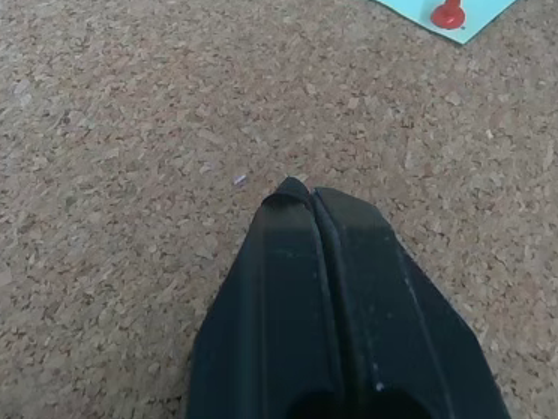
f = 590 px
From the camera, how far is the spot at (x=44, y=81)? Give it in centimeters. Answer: approx. 12.3 cm
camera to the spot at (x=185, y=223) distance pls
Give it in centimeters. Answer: approx. 10.6 cm
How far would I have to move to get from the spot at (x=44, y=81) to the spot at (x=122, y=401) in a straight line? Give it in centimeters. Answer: approx. 7.1 cm
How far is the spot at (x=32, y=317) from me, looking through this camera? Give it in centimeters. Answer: approx. 9.4 cm
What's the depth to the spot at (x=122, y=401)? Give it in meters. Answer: approx. 0.088 m
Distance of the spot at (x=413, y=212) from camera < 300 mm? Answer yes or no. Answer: yes
